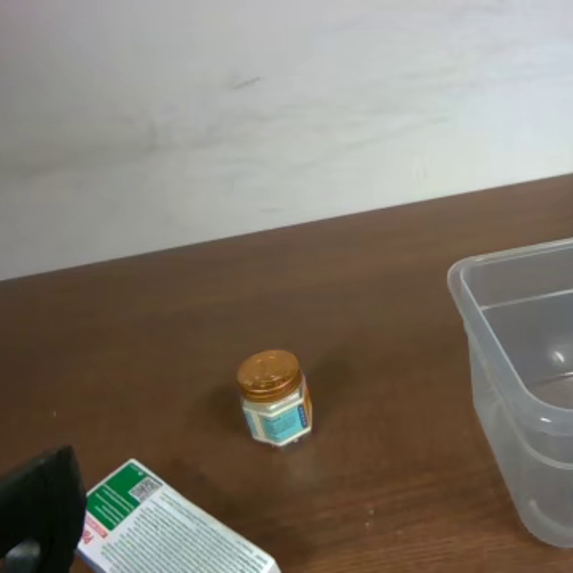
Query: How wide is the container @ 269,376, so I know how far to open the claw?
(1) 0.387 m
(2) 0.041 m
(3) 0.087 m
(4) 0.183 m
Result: (2) 0.041 m
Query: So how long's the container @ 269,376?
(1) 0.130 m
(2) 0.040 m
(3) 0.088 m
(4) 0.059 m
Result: (4) 0.059 m
